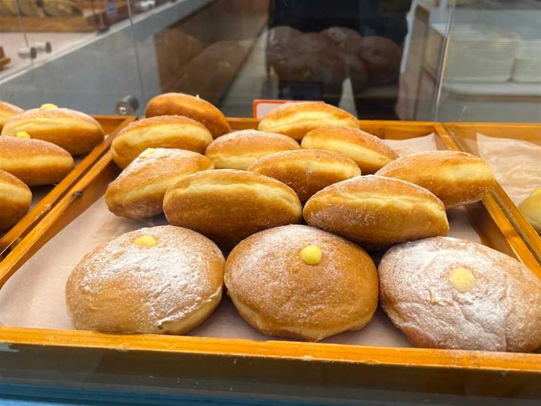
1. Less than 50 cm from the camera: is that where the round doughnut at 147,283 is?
yes
